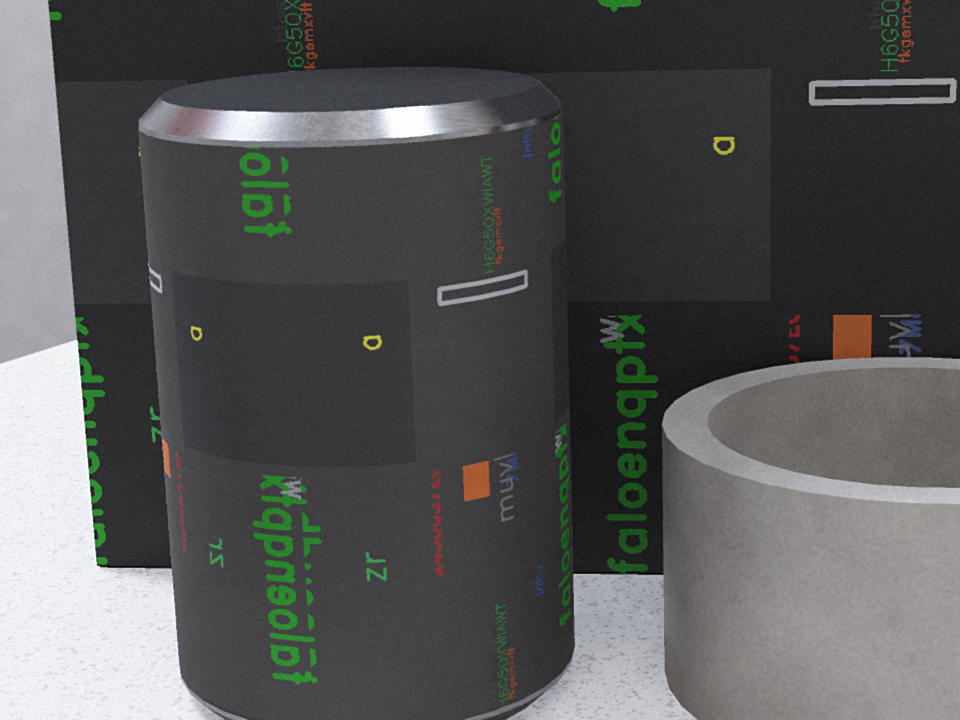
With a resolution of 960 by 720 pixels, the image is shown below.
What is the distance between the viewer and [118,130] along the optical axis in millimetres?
407

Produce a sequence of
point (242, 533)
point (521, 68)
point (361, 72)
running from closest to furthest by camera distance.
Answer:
point (242, 533) → point (361, 72) → point (521, 68)

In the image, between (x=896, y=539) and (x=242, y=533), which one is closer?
(x=896, y=539)

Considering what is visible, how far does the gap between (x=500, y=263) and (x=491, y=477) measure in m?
0.036

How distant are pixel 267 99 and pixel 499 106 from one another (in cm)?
4.0

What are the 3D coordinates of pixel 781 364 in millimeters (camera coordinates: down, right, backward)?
(1, 61, -402)

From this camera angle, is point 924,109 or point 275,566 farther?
point 924,109

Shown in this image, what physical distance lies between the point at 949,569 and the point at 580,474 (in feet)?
0.377

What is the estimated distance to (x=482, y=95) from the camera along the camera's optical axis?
1.075 ft

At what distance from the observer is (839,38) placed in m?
0.384

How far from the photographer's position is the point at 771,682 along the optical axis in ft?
1.080

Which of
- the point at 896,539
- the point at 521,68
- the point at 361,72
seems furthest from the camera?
the point at 521,68

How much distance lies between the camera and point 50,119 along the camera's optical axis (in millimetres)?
2728

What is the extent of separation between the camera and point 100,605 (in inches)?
16.17

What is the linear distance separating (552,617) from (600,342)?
0.244 ft

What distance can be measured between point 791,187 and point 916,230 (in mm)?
26

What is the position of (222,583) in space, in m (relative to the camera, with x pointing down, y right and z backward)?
(0.038, -0.044, -0.338)

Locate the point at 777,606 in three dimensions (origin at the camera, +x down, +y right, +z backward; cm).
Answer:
(4.1, 4.9, -32.5)

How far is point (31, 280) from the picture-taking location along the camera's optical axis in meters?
2.781

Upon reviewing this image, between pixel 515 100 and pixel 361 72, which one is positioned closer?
pixel 515 100

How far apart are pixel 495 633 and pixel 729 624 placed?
4.0 centimetres

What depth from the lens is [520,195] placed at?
0.327 metres

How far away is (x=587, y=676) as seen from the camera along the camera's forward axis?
367mm
